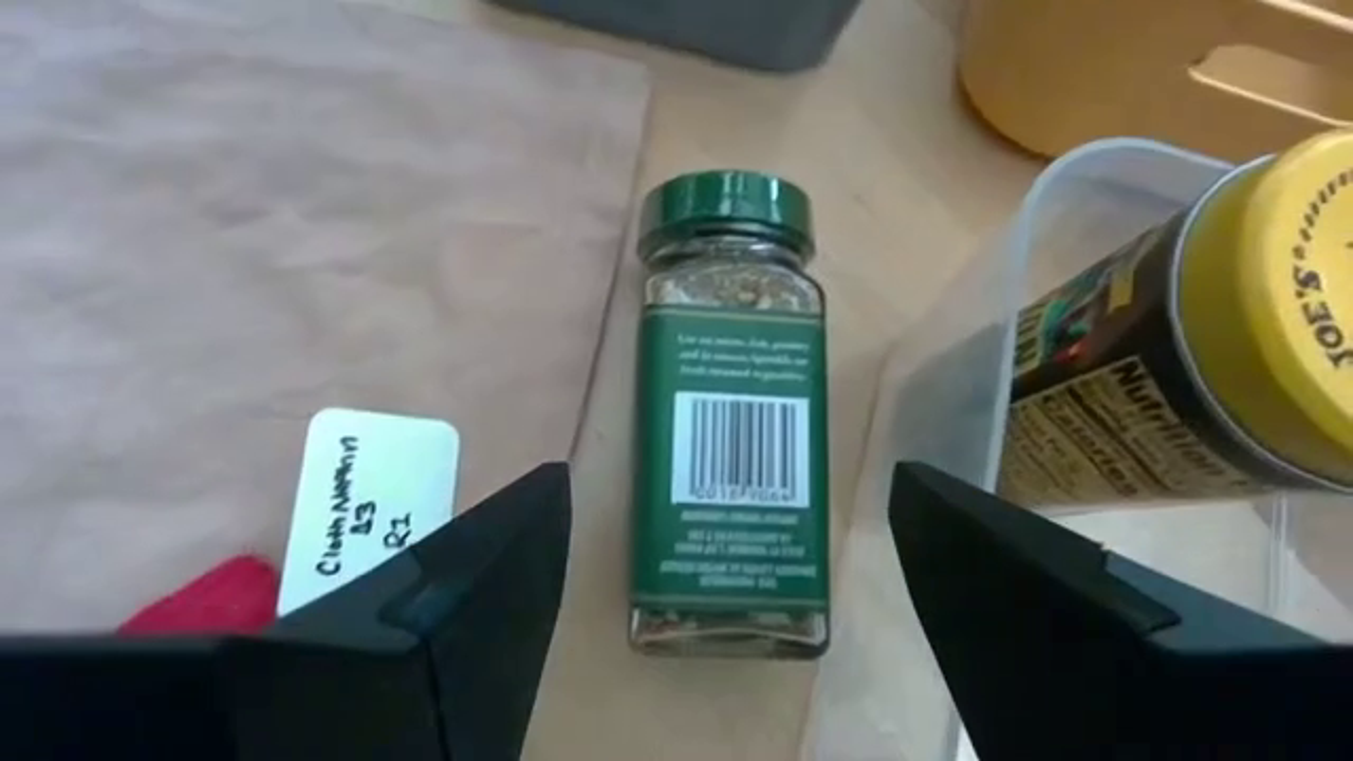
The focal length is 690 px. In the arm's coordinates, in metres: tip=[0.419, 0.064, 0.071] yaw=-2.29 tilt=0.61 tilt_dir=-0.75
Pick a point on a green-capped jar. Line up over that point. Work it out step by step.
Green-capped jar: at (726, 419)
Where the gripper would land: (723, 507)
Offset right in the image ~ 0.000 m
Offset up in the image ~ 0.018 m
Image right, in the arm's axes = (cos(yaw), sin(yaw)) = (cos(-2.29), sin(-2.29)) = (-0.659, -0.752)
Image up, in the arm's axes = (-sin(yaw), cos(yaw)) = (0.752, -0.659)
Move = offset right * image right + offset up * image up = 0.000 * (-0.659, -0.752) + 0.018 * (0.752, -0.659) = (0.014, -0.012) m
New position = tip + move = (0.419, 0.064) + (0.014, -0.012) = (0.433, 0.052) m
Length of the move = sqrt(0.014**2 + (-0.012)**2) = 0.018 m
Lined up to begin with (within 0.02 m)? 0.018 < 0.02, so yes
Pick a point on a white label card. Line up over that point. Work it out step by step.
White label card: at (373, 508)
Where the gripper would land: (723, 507)
Offset right in the image ~ -0.083 m
Offset up in the image ~ 0.001 m
Image right, in the arm's axes = (cos(yaw), sin(yaw)) = (cos(-2.29), sin(-2.29)) = (-0.659, -0.752)
Image up, in the arm's axes = (-sin(yaw), cos(yaw)) = (0.752, -0.659)
Move = offset right * image right + offset up * image up = -0.083 * (-0.659, -0.752) + 0.001 * (0.752, -0.659) = (0.055, 0.062) m
New position = tip + move = (0.419, 0.064) + (0.055, 0.062) = (0.474, 0.126) m
Length of the move = sqrt(0.055**2 + 0.062**2) = 0.083 m
Lined up to begin with (within 0.02 m)? 0.083 >= 0.02, so no
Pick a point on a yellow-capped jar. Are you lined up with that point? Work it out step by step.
Yellow-capped jar: at (1206, 337)
Where the gripper would land: (723, 507)
Offset right in the image ~ 0.058 m
Offset up in the image ~ 0.017 m
Image right, in the arm's axes = (cos(yaw), sin(yaw)) = (cos(-2.29), sin(-2.29)) = (-0.659, -0.752)
Image up, in the arm's axes = (-sin(yaw), cos(yaw)) = (0.752, -0.659)
Move = offset right * image right + offset up * image up = 0.058 * (-0.659, -0.752) + 0.017 * (0.752, -0.659) = (-0.025, -0.055) m
New position = tip + move = (0.419, 0.064) + (-0.025, -0.055) = (0.394, 0.009) m
Length of the move = sqrt((-0.025)**2 + (-0.055)**2) = 0.060 m
Lined up (within 0.02 m)? 0.060 >= 0.02, so no
